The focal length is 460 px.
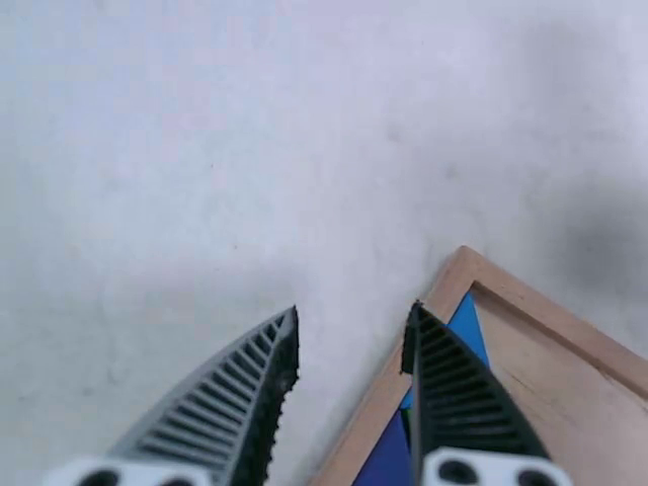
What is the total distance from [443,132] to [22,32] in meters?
0.155

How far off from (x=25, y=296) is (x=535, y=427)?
17.3 cm

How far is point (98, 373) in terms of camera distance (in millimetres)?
148

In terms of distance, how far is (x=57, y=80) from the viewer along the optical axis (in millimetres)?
161

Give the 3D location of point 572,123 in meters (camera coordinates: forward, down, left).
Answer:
(0.173, -0.043, -0.097)

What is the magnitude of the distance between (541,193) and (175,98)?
13.6 centimetres

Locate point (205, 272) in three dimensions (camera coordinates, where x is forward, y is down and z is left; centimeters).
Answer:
(15.5, 1.2, 3.7)

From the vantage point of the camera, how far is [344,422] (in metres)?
0.151

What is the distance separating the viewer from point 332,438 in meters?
0.150

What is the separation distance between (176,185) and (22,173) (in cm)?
5.1

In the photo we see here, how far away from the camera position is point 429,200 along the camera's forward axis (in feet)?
0.541

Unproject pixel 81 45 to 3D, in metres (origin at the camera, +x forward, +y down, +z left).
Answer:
(0.164, -0.068, 0.082)

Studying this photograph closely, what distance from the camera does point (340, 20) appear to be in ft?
0.567

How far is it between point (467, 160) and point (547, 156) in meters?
0.030

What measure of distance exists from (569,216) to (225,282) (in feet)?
0.411

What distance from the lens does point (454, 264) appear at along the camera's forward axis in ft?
0.517

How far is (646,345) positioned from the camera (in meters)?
0.163

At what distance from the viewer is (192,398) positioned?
92 mm
